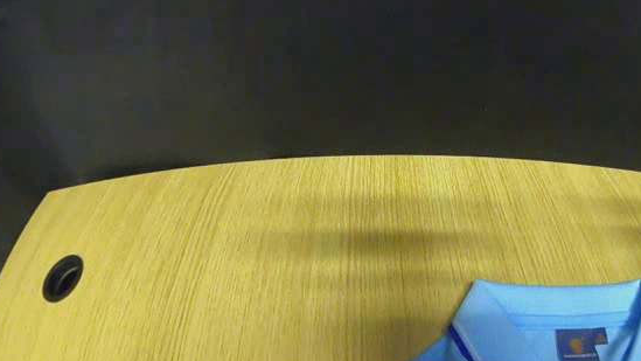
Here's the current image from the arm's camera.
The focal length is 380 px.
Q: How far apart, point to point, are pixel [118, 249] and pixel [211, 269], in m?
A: Approximately 0.12 m.
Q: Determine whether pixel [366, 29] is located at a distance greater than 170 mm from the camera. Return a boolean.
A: True
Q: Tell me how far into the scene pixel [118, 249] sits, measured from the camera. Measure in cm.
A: Close to 33 cm.
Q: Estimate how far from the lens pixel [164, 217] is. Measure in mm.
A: Its depth is about 351 mm.
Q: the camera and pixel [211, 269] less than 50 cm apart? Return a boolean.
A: True
